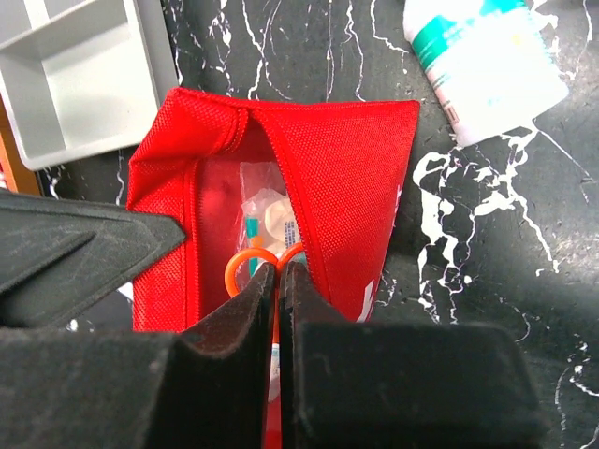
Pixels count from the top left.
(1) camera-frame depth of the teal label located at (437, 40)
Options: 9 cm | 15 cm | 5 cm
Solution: 15 cm
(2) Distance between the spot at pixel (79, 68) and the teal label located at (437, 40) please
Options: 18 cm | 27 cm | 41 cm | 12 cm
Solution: 27 cm
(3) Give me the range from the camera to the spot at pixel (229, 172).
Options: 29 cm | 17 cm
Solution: 17 cm
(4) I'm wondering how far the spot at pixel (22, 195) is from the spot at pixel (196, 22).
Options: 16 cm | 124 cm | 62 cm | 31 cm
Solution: 16 cm
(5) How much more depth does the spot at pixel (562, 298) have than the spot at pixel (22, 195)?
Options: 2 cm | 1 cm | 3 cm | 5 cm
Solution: 5 cm
